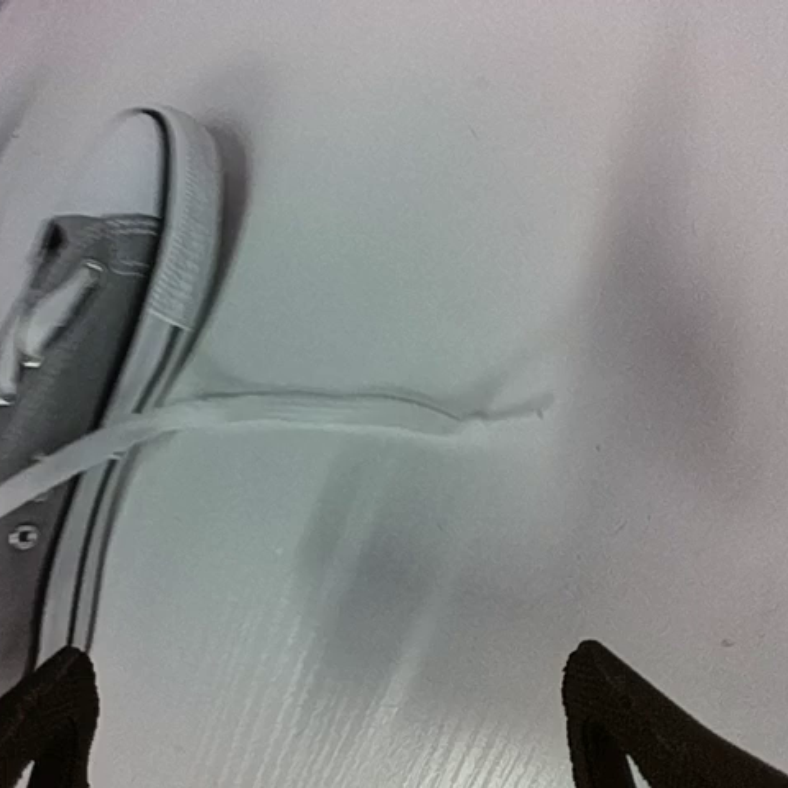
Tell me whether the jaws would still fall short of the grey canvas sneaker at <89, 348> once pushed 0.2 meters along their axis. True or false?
false
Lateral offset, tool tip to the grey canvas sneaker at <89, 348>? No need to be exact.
0.08 meters to the left
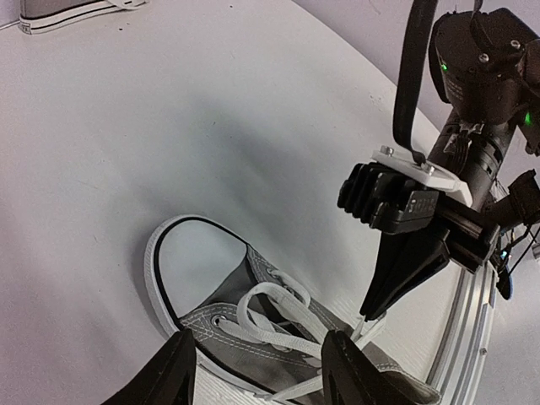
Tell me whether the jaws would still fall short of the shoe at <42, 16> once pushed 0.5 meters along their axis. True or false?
false
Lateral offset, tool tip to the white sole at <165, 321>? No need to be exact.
0.06 meters to the left
